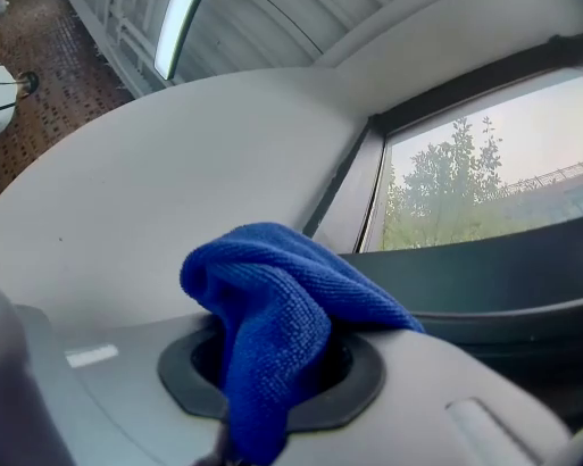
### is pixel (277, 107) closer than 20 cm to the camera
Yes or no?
no

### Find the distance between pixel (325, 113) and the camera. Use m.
~0.391 m

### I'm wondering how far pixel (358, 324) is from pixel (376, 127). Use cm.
~74.0 cm

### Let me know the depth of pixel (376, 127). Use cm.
~57.5 cm

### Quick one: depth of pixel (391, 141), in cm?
~62.0 cm

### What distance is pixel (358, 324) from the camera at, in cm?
~7.4 cm

